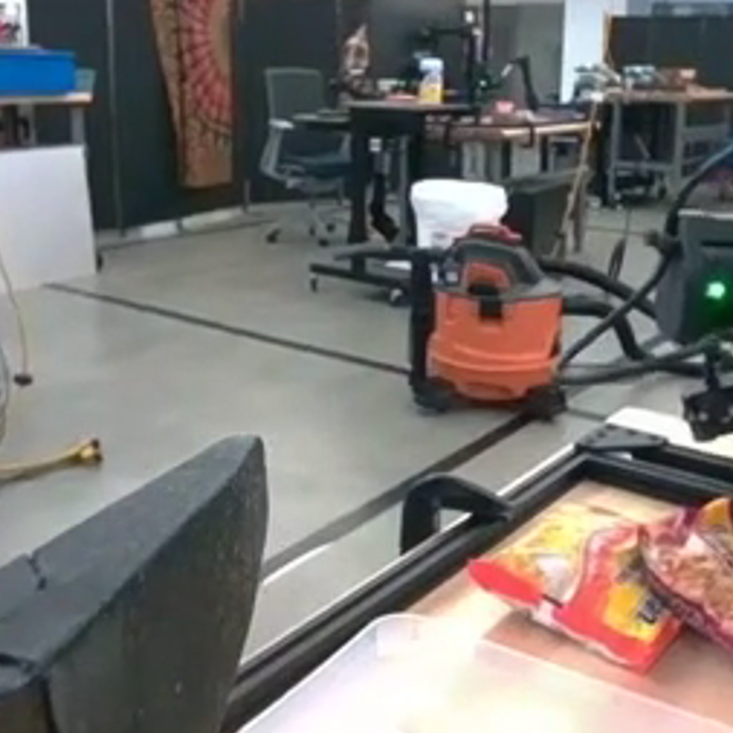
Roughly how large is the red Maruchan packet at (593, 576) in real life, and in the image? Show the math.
Real span ≈ 10.5 cm
Edge pixels: (519, 538), (679, 621)
Apparent span = √((679 - 519)² + (621 - 538)²) = 180 px
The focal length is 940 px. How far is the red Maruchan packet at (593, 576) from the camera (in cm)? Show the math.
Depth = focal length × real span / apparent span = 940 × 10.5 / 180 = 54.8 cm
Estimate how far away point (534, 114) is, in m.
5.079
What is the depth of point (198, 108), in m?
5.773
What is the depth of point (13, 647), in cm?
6.1
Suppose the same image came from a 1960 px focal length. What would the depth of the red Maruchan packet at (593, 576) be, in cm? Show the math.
Depth = focal length × real span / apparent span = 1960 × 10.5 / 180 = 114.3 cm
